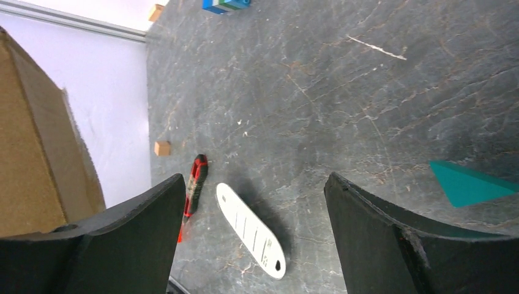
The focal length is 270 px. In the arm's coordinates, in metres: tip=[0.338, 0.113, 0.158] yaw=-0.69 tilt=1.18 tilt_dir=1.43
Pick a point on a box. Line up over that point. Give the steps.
Box: pixel (51, 196)
Spot straight below the gripper: (384, 168)
Offset right in the picture ≈ -0.056 m
Offset up in the picture ≈ -0.009 m
Picture right, in the arm's axes = (cos(yaw), sin(yaw)) = (cos(-0.69), sin(-0.69)) = (0.771, -0.637)
Picture up, in the arm's axes = (-sin(yaw), cos(yaw)) = (0.637, 0.771)
Move = offset right * picture right + offset up * picture up = -0.056 * (0.771, -0.637) + (-0.009) * (0.637, 0.771) = (-0.049, 0.029) m
Target = tip + move = (0.338, 0.113) + (-0.049, 0.029) = (0.289, 0.142) m
Distance to move = sqrt((-0.049)^2 + 0.029^2) = 0.057 m
Lined up to begin with (within 0.02 m)? 0.057 >= 0.02, so no
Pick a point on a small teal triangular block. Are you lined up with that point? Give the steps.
Small teal triangular block: pixel (470, 188)
Spot straight below the gripper: (384, 168)
Offset right in the picture ≈ 0.070 m
Offset up in the picture ≈ -0.010 m
Picture right, in the arm's axes = (cos(yaw), sin(yaw)) = (cos(-0.69), sin(-0.69)) = (0.771, -0.637)
Picture up, in the arm's axes = (-sin(yaw), cos(yaw)) = (0.637, 0.771)
Move = offset right * picture right + offset up * picture up = 0.070 * (0.771, -0.637) + (-0.010) * (0.637, 0.771) = (0.048, -0.052) m
Target = tip + move = (0.338, 0.113) + (0.048, -0.052) = (0.386, 0.061) m
Distance to move = sqrt(0.048^2 + (-0.052)^2) = 0.071 m
Lined up (within 0.02 m)? 0.071 >= 0.02, so no
